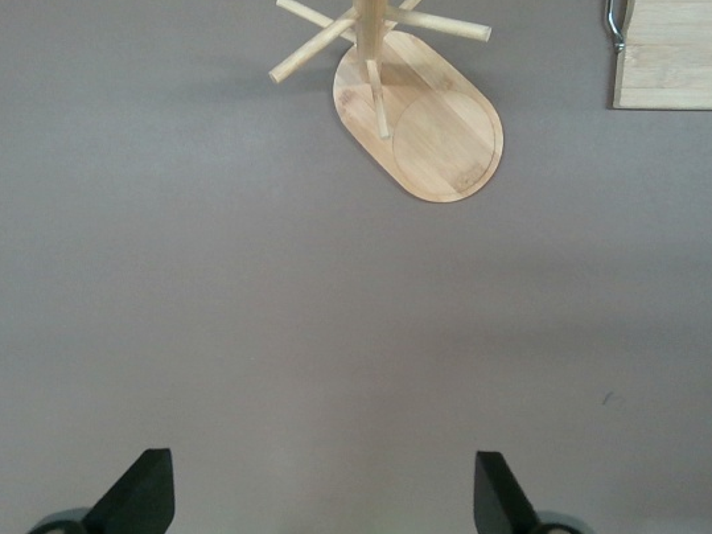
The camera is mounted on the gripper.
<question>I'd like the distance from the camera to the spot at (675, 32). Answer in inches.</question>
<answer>22.6 inches</answer>
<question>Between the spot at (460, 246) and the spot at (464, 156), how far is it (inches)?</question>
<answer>4.2 inches</answer>
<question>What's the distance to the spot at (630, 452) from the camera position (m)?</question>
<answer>0.665 metres</answer>
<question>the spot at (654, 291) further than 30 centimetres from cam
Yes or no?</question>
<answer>Yes</answer>
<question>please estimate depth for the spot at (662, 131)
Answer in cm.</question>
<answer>60.4 centimetres</answer>
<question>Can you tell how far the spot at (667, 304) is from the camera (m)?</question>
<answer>0.635 metres</answer>
